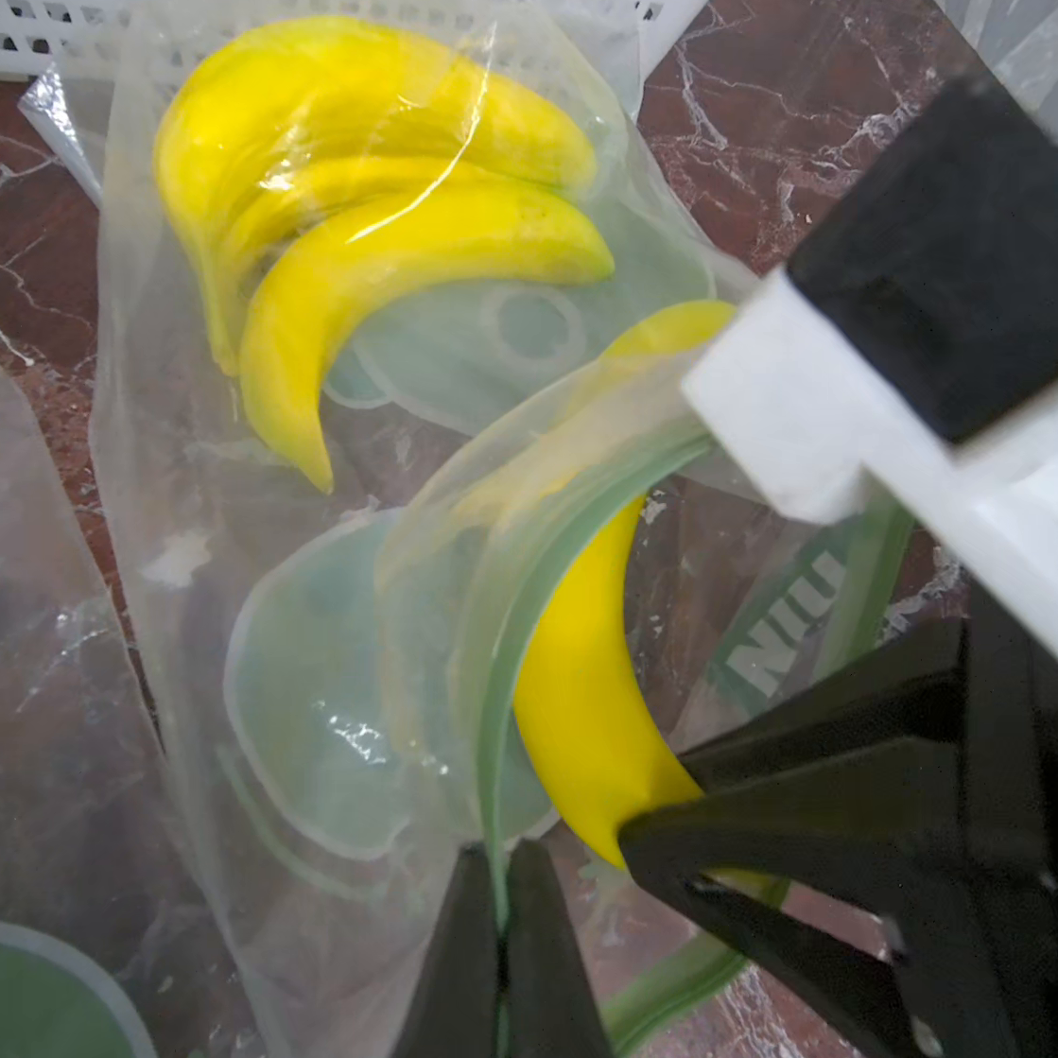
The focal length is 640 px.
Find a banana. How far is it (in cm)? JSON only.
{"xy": [311, 89], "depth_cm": 18.3}
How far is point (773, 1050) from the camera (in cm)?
17.4
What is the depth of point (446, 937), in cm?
7.5
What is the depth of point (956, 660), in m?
0.118
